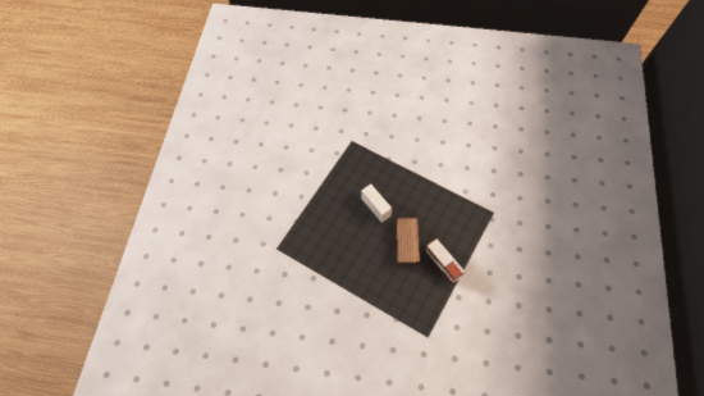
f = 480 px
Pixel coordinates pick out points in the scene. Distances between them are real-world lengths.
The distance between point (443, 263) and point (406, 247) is 2.5 inches.
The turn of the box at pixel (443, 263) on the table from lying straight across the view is 54 degrees.
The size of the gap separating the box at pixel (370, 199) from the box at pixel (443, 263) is 3.3 inches.
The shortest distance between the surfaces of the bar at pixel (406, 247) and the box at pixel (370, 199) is 0.6 inches.
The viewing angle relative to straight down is 25 degrees.
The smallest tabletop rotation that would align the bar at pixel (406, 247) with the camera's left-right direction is 89 degrees.
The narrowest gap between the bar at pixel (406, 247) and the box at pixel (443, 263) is 0.5 inches.
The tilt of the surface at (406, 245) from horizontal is 0 degrees.
